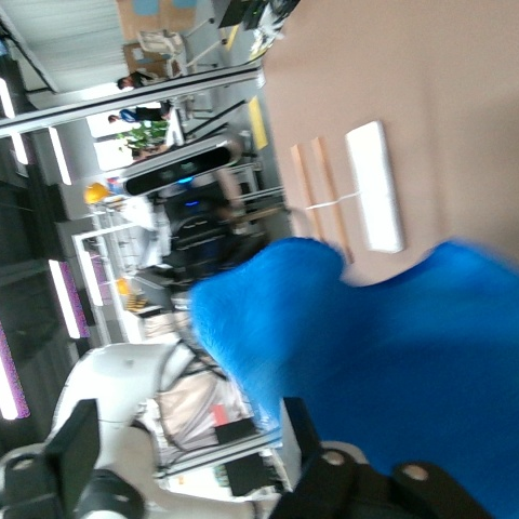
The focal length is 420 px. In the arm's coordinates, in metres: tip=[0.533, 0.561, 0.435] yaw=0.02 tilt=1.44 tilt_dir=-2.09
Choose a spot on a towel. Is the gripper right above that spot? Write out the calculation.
Towel: pixel (409, 336)
Going straight down, the gripper lands: right of the image
Gap right in the image ≈ -0.013 m
Gap up in the image ≈ -0.052 m
Image right, in the arm's axes = (cos(yaw), sin(yaw)) = (cos(0.02), sin(0.02)) = (1.000, 0.020)
Image up, in the arm's axes = (-sin(yaw), cos(yaw)) = (-0.020, 1.000)
Move = gap right * image right + gap up * image up = -0.013 * (1.000, 0.020) + (-0.052) * (-0.020, 1.000) = (-0.012, -0.052) m
Target = tip + move = (0.533, 0.561) + (-0.012, -0.052) = (0.521, 0.509) m
Length of the move = sqrt((-0.012)^2 + (-0.052)^2) = 0.053 m
Lined up (within 0.02 m)? 0.053 >= 0.02, so no
